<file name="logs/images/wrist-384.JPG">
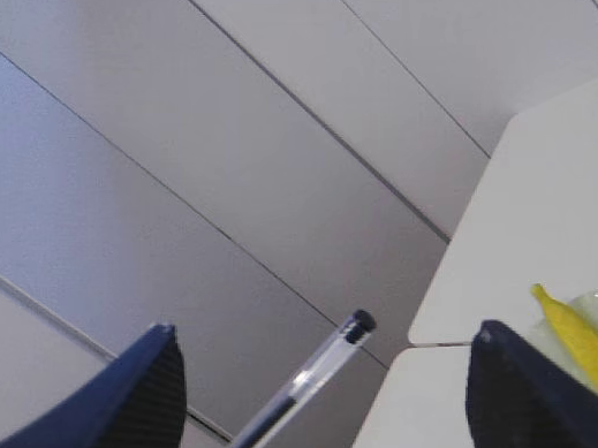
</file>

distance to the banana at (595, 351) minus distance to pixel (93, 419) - 0.52 meters.
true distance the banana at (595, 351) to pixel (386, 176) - 1.18 meters.
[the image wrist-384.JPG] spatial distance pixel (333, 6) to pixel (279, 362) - 0.90 meters.
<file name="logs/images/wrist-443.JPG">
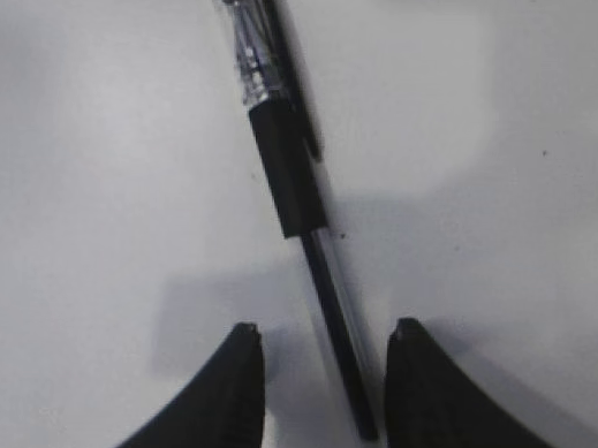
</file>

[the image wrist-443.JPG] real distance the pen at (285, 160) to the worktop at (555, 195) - 0.06 meters.
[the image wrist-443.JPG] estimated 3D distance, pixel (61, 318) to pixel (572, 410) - 0.12 meters.
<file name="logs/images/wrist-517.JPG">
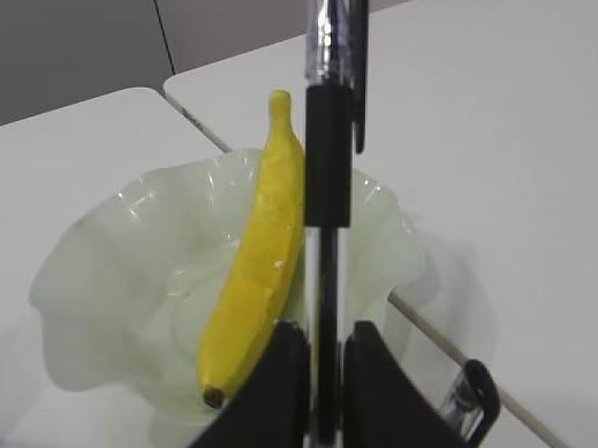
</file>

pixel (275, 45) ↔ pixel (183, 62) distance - 0.66 meters.
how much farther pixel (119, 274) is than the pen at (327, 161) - 0.28 meters.
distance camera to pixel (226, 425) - 0.08 meters.
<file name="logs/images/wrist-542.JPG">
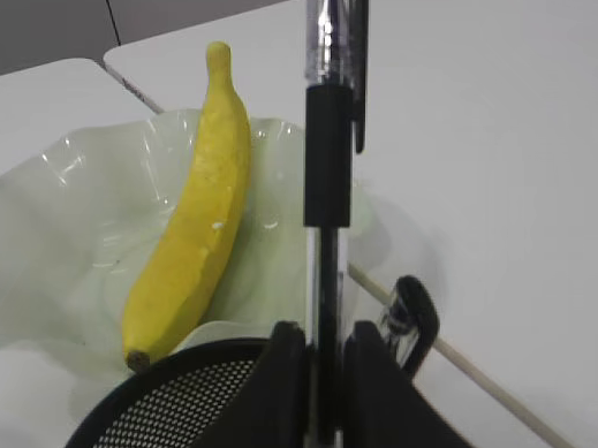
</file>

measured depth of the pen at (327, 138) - 0.10 meters.
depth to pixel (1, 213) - 0.34 meters.
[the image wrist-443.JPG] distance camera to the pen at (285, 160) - 0.12 meters.
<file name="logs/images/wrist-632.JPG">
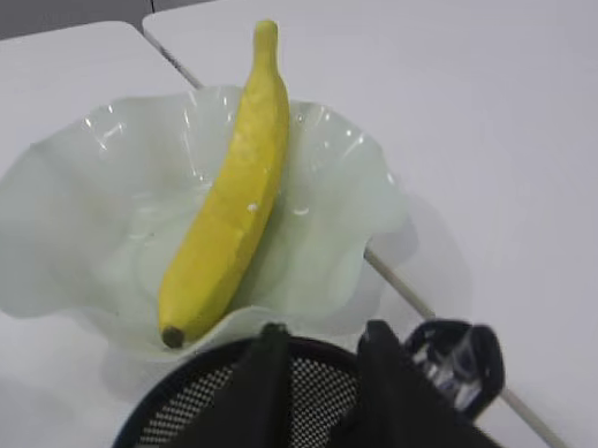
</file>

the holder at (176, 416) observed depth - 0.17 meters.
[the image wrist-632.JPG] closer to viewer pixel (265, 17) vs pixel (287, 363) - Pixel (287, 363).
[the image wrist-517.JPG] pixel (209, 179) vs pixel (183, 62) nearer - Pixel (209, 179).
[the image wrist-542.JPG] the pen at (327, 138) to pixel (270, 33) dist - 0.64 meters.
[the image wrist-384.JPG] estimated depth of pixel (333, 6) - 1.32 meters.
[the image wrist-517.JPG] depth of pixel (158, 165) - 0.54 meters.
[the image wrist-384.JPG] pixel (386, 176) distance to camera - 1.75 meters.
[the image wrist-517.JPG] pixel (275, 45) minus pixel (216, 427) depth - 0.69 meters.
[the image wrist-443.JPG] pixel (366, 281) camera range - 0.13 meters.
